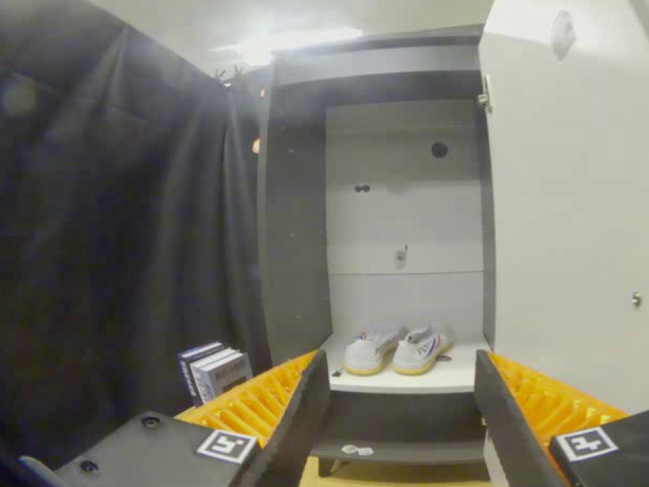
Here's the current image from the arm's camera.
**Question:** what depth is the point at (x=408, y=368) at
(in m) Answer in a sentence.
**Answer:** The camera is 0.51 metres from the point at (x=408, y=368).

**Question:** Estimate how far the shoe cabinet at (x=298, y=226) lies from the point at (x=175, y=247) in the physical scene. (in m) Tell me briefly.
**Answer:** Estimated: 0.59 metres.

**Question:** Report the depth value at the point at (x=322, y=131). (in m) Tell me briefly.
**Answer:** Around 0.75 metres.

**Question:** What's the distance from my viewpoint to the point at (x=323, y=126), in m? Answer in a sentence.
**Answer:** It's roughly 0.75 metres from the lens.

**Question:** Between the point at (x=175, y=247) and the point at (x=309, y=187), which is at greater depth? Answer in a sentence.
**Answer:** The point at (x=175, y=247) is the farther one.

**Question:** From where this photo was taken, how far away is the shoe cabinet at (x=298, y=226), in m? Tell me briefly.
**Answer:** Somewhere near 0.62 metres.

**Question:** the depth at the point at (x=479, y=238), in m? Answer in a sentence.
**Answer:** The camera is 0.68 metres from the point at (x=479, y=238).

